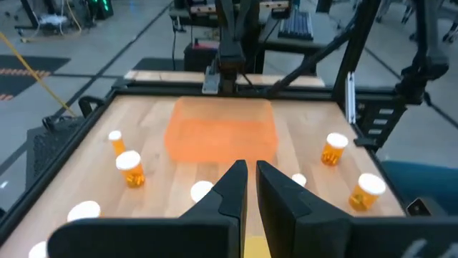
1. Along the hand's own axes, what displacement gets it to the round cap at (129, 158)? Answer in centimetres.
20.8 centimetres to the left, then 14.8 centimetres down, then 30.7 centimetres forward
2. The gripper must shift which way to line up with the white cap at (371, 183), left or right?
right
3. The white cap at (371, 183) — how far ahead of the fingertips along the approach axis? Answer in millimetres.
269 millimetres
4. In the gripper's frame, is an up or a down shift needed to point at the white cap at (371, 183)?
down
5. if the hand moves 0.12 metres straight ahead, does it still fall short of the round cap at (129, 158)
yes
